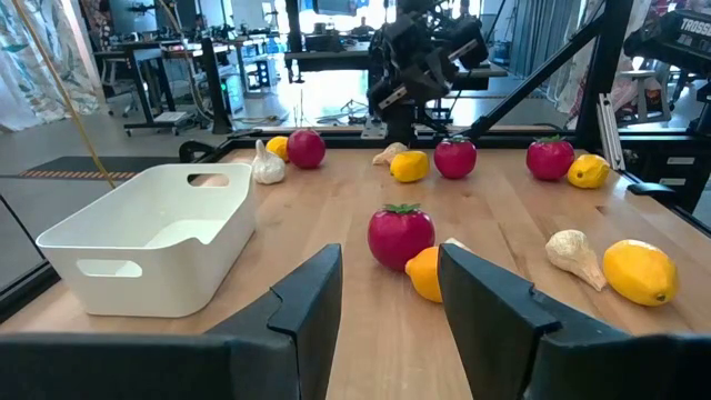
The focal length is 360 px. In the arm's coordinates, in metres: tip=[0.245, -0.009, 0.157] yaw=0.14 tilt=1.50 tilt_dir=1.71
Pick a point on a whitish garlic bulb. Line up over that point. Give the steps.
Whitish garlic bulb: pixel (571, 255)
Going straight down, the gripper lands: below the image
Error right in the image ≈ 0.194 m
Error up in the image ≈ 0.211 m
Image right, in the arm's axes = (cos(yaw), sin(yaw)) = (cos(0.14), sin(0.14)) = (0.990, 0.140)
Image up, in the arm's axes = (-sin(yaw), cos(yaw)) = (-0.140, 0.990)
Move = error right × image right + error up × image up = 0.194 × (0.990, 0.140) + 0.211 × (-0.140, 0.990) = (0.163, 0.236) m
Target = tip + move = (0.245, -0.009) + (0.163, 0.236) = (0.408, 0.227) m
Length of the move = √(0.163² + 0.236²) = 0.287 m
Lined up before moving (within 0.02 m)? 0.287 ≥ 0.02, so no
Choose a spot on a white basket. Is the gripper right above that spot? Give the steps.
White basket: pixel (141, 253)
Going straight down, the gripper lands: below the image
Error right in the image ≈ -0.191 m
Error up in the image ≈ 0.156 m
Image right, in the arm's axes = (cos(yaw), sin(yaw)) = (cos(0.14), sin(0.14)) = (0.990, 0.140)
Image up, in the arm's axes = (-sin(yaw), cos(yaw)) = (-0.140, 0.990)
Move = error right × image right + error up × image up = -0.191 × (0.990, 0.140) + 0.156 × (-0.140, 0.990) = (-0.211, 0.128) m
Target = tip + move = (0.245, -0.009) + (-0.211, 0.128) = (0.034, 0.119) m
Length of the move = √((-0.211)² + 0.128²) = 0.247 m
Lined up (within 0.02 m)? 0.247 ≥ 0.02, so no
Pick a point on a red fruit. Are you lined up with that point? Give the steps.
Red fruit: pixel (401, 228)
Going straight down, the gripper lands: below the image
Error right in the image ≈ 0.026 m
Error up in the image ≈ 0.222 m
Image right, in the arm's axes = (cos(yaw), sin(yaw)) = (cos(0.14), sin(0.14)) = (0.990, 0.140)
Image up, in the arm's axes = (-sin(yaw), cos(yaw)) = (-0.140, 0.990)
Move = error right × image right + error up × image up = 0.026 × (0.990, 0.140) + 0.222 × (-0.140, 0.990) = (-0.005, 0.223) m
Target = tip + move = (0.245, -0.009) + (-0.005, 0.223) = (0.240, 0.214) m
Length of the move = √((-0.005)² + 0.223²) = 0.223 m
Lined up (within 0.02 m)? 0.223 ≥ 0.02, so no
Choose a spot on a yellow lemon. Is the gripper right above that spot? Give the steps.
Yellow lemon: pixel (638, 267)
Going straight down, the gripper lands: below the image
Error right in the image ≈ 0.228 m
Error up in the image ≈ 0.170 m
Image right, in the arm's axes = (cos(yaw), sin(yaw)) = (cos(0.14), sin(0.14)) = (0.990, 0.140)
Image up, in the arm's axes = (-sin(yaw), cos(yaw)) = (-0.140, 0.990)
Move = error right × image right + error up × image up = 0.228 × (0.990, 0.140) + 0.170 × (-0.140, 0.990) = (0.202, 0.200) m
Target = tip + move = (0.245, -0.009) + (0.202, 0.200) = (0.447, 0.191) m
Length of the move = √(0.202² + 0.200²) = 0.284 m
Lined up (within 0.02 m)? 0.284 ≥ 0.02, so no
